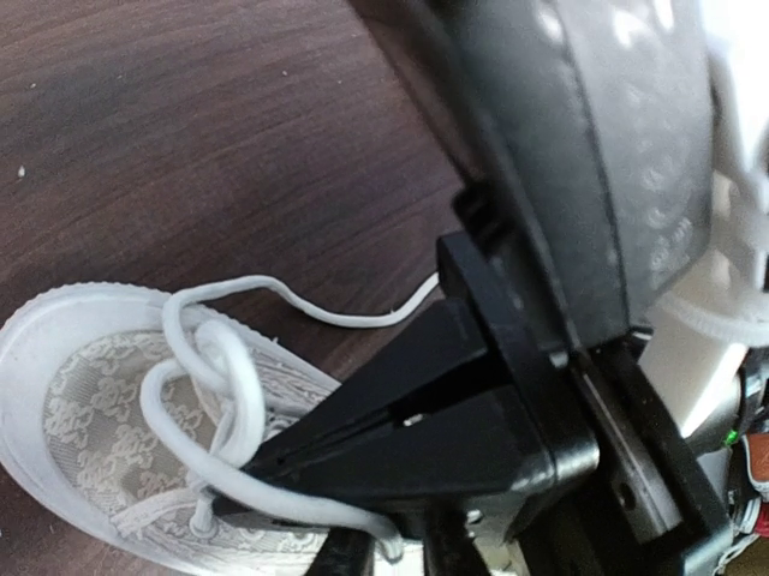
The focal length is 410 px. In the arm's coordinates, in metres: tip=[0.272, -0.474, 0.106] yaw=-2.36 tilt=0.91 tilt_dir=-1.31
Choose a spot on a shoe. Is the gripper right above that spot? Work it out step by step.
Shoe: at (108, 423)
Spot straight below the gripper: (399, 509)
Error right in the picture: about -0.076 m
Error up in the picture: about 0.015 m
Picture right, in the arm's axes = (cos(yaw), sin(yaw)) = (cos(-2.36), sin(-2.36)) = (-0.710, -0.704)
Picture up, in the arm's axes = (-sin(yaw), cos(yaw)) = (0.704, -0.710)
Move = error right * picture right + error up * picture up = -0.076 * (-0.710, -0.704) + 0.015 * (0.704, -0.710) = (0.065, 0.043) m
Target = tip + move = (0.272, -0.474) + (0.065, 0.043) = (0.337, -0.431) m
Distance to move = sqrt(0.065^2 + 0.043^2) = 0.078 m
Lined up (within 0.02 m)? 0.078 >= 0.02, so no
